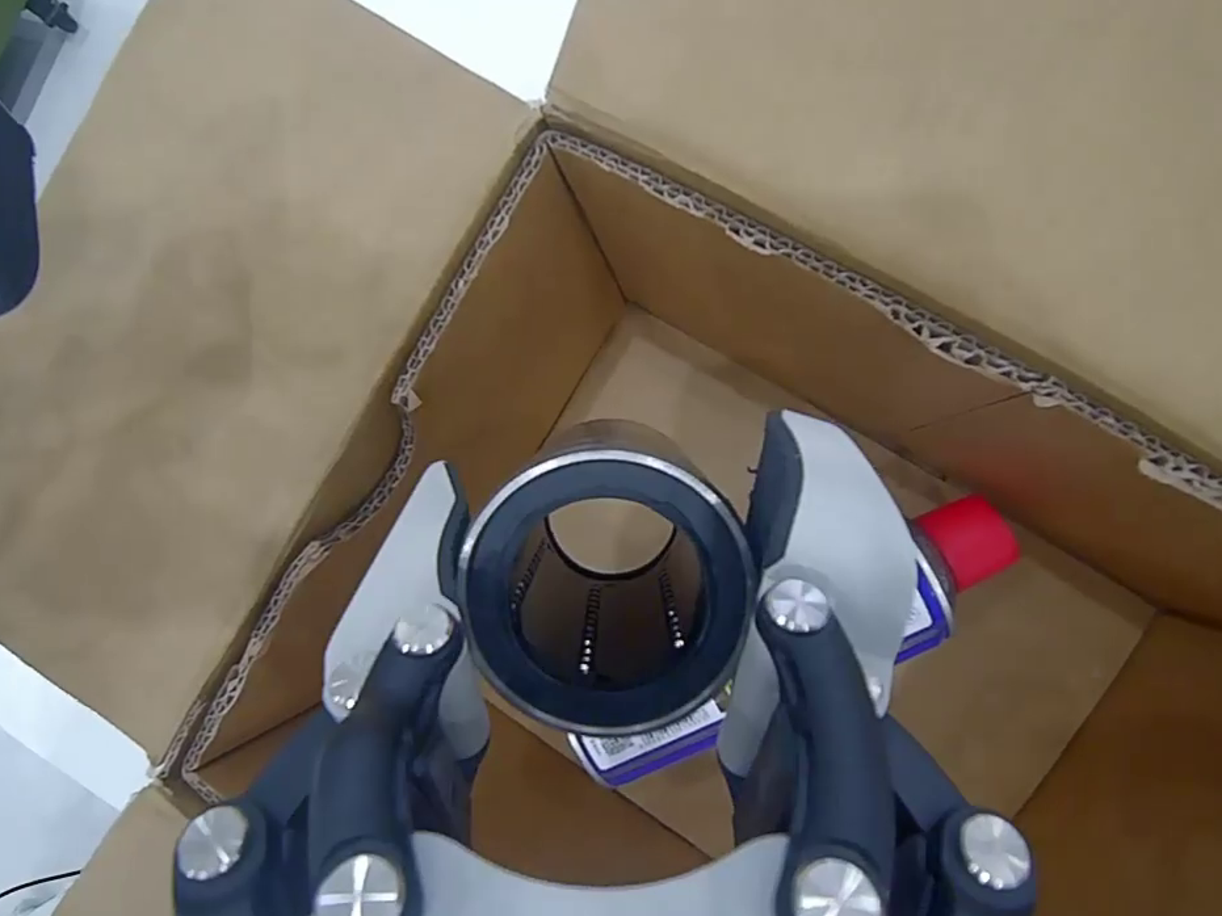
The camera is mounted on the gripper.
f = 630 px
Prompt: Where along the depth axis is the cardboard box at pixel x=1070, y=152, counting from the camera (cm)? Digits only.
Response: 13.0

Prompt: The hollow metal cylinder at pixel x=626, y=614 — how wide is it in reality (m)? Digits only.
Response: 0.046

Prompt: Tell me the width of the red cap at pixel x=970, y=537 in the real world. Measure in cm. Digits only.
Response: 2.9

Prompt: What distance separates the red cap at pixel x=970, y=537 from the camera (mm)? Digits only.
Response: 247

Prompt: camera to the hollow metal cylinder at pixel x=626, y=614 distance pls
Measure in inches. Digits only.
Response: 5.0

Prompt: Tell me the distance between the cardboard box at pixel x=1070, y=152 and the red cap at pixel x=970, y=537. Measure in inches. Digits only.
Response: 6.1

